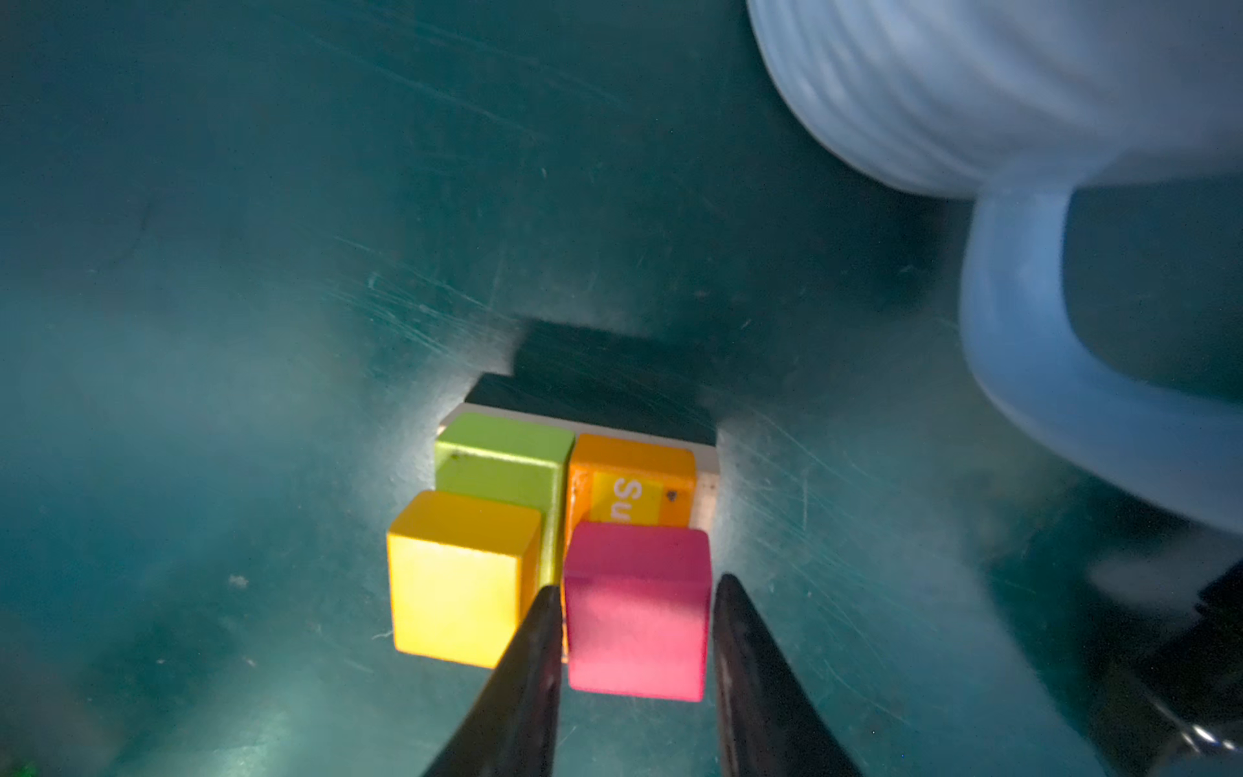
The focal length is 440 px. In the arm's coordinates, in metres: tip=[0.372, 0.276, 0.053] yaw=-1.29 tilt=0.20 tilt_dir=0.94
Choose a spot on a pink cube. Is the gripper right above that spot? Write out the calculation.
Pink cube: pixel (636, 581)
Spot straight below the gripper: (620, 605)
Gap right in the picture ~ 0.004 m
Gap up in the picture ~ 0.011 m
Picture right, in the arm's axes = (cos(yaw), sin(yaw)) = (cos(-1.29), sin(-1.29)) = (0.277, -0.961)
Picture up, in the arm's axes = (-sin(yaw), cos(yaw)) = (0.961, 0.277)
Move = gap right * picture right + gap up * picture up = 0.004 * (0.277, -0.961) + 0.011 * (0.961, 0.277) = (0.012, -0.001) m
Goal = tip + move = (0.372, 0.276) + (0.012, -0.001) = (0.384, 0.275) m
Length of the move = sqrt(0.012**2 + (-0.001)**2) = 0.012 m
Lined up (within 0.02 m)? 0.012 < 0.02, so yes
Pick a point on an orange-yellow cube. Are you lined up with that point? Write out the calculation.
Orange-yellow cube: pixel (463, 543)
Spot straight below the gripper: (620, 605)
Gap right in the picture ~ -0.032 m
Gap up in the picture ~ 0.015 m
Picture right, in the arm's axes = (cos(yaw), sin(yaw)) = (cos(-1.29), sin(-1.29)) = (0.277, -0.961)
Picture up, in the arm's axes = (-sin(yaw), cos(yaw)) = (0.961, 0.277)
Move = gap right * picture right + gap up * picture up = -0.032 * (0.277, -0.961) + 0.015 * (0.961, 0.277) = (0.006, 0.035) m
Goal = tip + move = (0.372, 0.276) + (0.006, 0.035) = (0.378, 0.311) m
Length of the move = sqrt(0.006**2 + 0.035**2) = 0.036 m
Lined up (within 0.02 m)? 0.036 >= 0.02, so no
